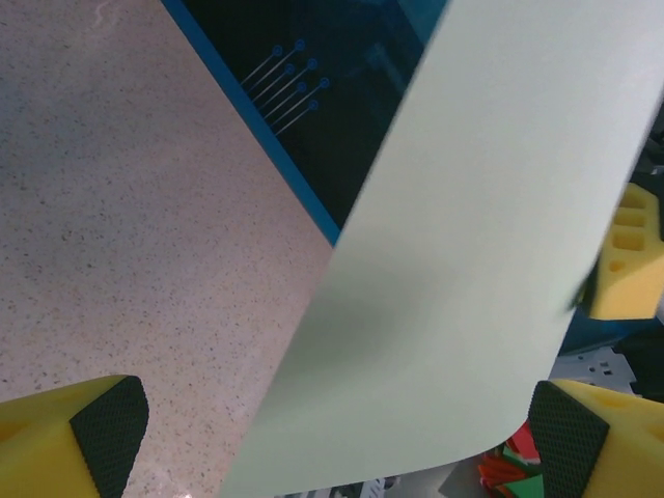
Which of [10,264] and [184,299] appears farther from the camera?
[184,299]

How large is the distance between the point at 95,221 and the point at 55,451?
0.373 m

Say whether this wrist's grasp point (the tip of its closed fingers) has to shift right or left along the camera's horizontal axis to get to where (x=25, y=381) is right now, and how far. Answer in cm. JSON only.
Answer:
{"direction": "left", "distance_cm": 22.2}

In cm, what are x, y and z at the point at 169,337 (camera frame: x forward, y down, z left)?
(39.4, 8.7, 15.9)

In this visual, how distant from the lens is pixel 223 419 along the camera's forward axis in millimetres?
401

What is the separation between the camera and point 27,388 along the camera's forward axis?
0.939 ft

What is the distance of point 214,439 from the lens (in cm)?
38.3

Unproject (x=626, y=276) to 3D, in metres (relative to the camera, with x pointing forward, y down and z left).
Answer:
(0.141, 0.010, -0.104)

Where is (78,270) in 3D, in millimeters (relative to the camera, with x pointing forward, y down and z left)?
(352, 19, 223)

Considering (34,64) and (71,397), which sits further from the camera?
(34,64)

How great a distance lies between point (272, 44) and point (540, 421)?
0.753m

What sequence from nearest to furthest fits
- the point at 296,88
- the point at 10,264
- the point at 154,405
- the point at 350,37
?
the point at 10,264, the point at 154,405, the point at 350,37, the point at 296,88

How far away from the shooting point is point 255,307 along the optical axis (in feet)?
1.666

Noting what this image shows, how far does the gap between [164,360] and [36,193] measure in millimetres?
187

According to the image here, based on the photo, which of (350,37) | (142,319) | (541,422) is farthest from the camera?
(350,37)

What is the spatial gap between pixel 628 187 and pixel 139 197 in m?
0.433

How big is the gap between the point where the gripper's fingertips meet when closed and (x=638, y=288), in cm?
12.5

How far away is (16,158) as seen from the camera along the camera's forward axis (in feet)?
1.158

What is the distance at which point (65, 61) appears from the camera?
44.3cm

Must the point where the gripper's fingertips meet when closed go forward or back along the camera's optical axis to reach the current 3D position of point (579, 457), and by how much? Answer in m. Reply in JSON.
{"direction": "back", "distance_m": 0.017}

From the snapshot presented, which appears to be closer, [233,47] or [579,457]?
[579,457]

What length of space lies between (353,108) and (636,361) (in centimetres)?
55.8

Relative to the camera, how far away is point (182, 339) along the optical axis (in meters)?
0.404

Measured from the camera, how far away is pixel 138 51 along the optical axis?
54.8 centimetres

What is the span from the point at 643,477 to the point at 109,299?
39.2cm

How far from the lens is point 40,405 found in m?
0.075

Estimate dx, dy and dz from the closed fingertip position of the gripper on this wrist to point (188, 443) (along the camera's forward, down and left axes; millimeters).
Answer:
(268, 142, 131)
